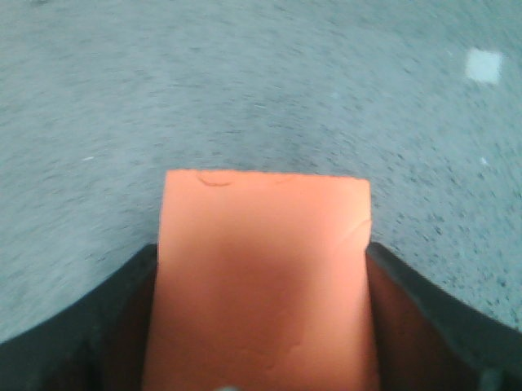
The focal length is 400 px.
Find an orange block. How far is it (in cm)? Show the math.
Pixel: (262, 309)
Endpoints: (157, 280), (366, 280)
Size in the image = 366 - 157 = 209 px
Real size: about 5.5 cm
Depth = focal length * real size / size in the image = 400 * 5.5 / 209 = 10.5 cm
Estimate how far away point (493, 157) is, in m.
0.222
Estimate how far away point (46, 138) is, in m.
0.263
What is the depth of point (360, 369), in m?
0.101
